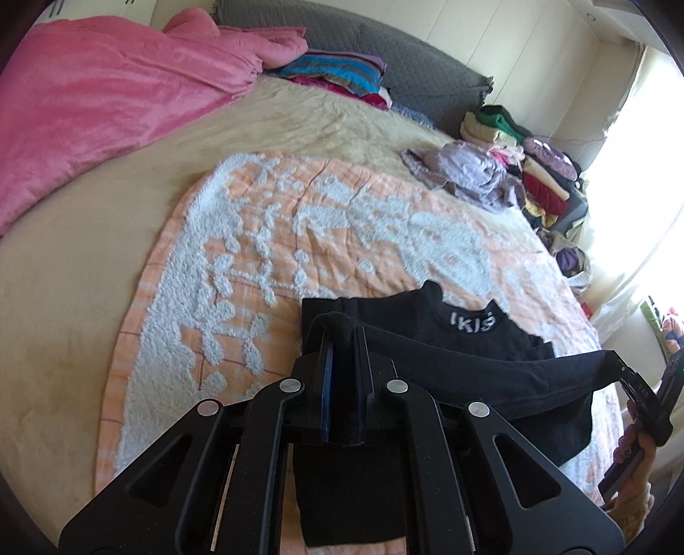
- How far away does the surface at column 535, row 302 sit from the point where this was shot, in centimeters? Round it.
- 44 centimeters
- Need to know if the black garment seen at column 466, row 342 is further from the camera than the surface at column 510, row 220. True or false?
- false
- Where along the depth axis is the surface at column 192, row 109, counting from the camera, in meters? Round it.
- 0.45 meters
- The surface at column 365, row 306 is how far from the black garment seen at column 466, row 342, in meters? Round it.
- 0.14 meters
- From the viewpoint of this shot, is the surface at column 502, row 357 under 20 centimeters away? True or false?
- false
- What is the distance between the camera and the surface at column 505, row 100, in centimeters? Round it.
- 161 centimeters
